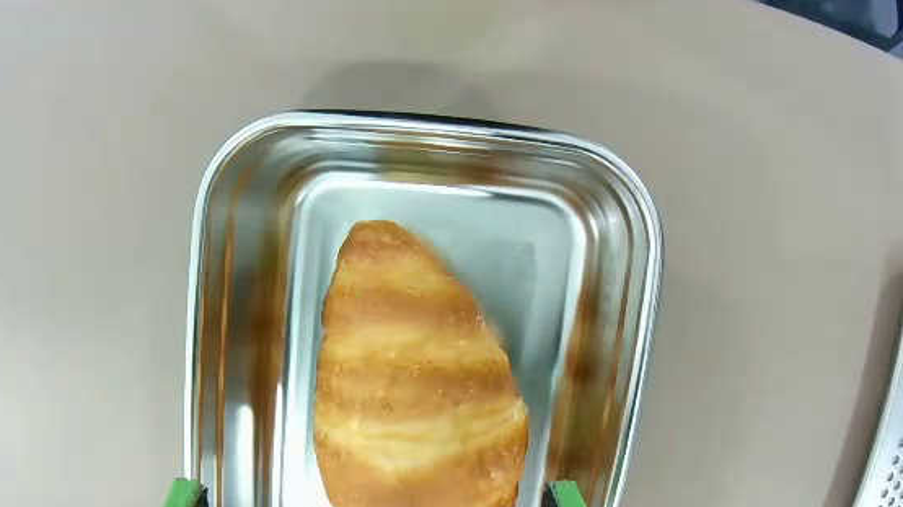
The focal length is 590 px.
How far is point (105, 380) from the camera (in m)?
0.235
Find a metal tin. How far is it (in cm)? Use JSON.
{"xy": [535, 216], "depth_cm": 19.0}
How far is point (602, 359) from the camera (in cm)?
17.1
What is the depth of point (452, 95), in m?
0.193
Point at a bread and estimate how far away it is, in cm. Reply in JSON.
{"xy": [419, 421], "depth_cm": 16.6}
